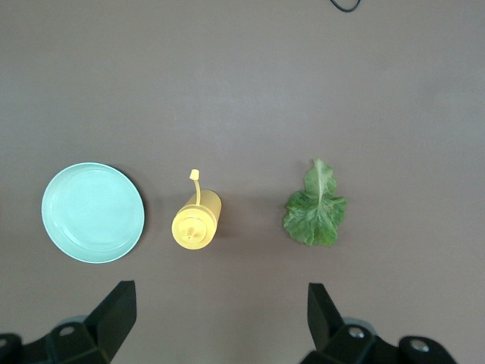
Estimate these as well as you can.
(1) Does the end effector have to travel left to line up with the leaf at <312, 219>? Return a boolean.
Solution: false
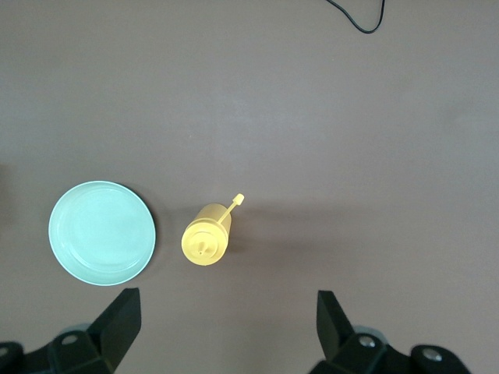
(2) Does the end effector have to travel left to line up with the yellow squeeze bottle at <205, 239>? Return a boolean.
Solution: true
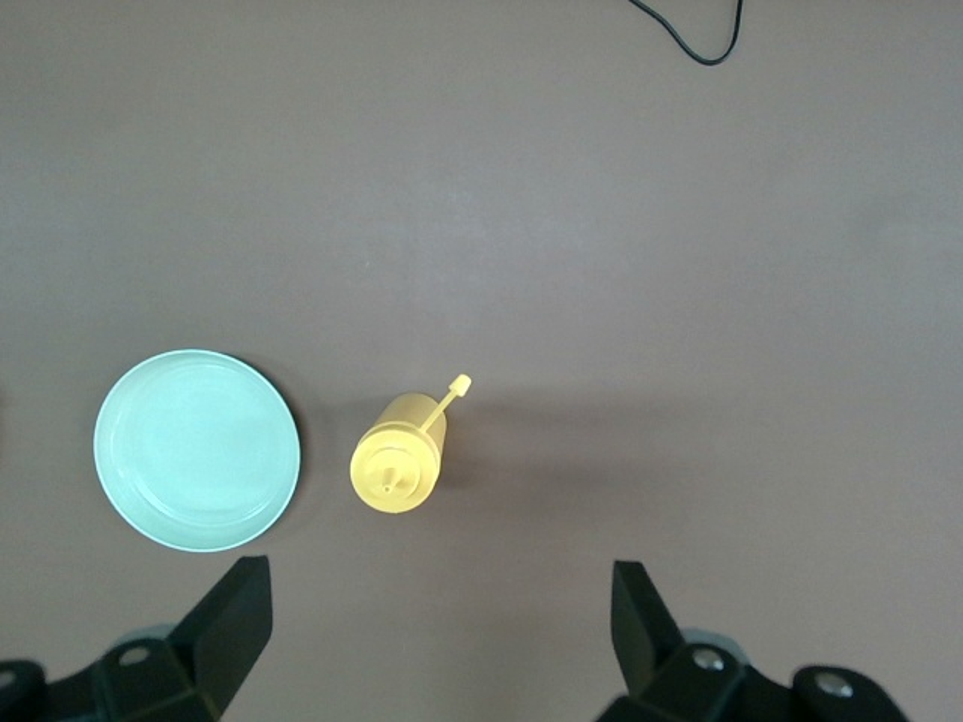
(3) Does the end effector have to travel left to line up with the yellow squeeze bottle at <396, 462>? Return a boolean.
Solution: true
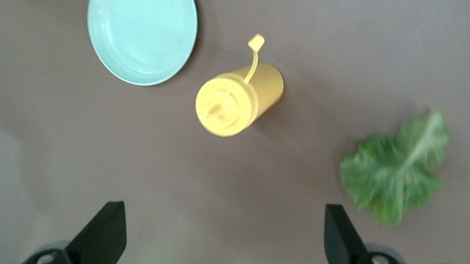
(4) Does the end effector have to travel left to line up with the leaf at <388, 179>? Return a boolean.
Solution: false
